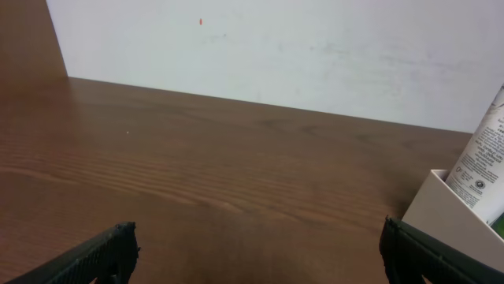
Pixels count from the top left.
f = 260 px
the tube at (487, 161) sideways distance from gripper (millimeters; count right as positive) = 211
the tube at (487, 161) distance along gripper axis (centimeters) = 12.7
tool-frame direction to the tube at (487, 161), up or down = down
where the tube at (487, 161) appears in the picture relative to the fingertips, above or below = above
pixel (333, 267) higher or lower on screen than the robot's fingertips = lower
